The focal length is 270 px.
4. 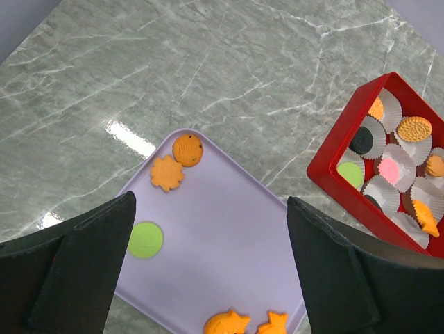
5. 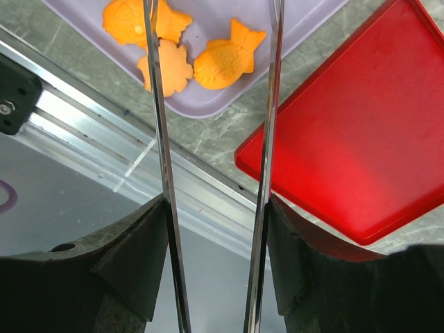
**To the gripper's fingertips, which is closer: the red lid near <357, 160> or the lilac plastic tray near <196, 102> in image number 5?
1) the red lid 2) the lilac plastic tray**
2

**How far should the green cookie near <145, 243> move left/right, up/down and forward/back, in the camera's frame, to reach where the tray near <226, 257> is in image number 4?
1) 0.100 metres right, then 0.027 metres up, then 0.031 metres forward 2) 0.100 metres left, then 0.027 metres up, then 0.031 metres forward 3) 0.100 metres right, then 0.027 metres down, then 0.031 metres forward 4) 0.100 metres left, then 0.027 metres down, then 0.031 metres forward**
3

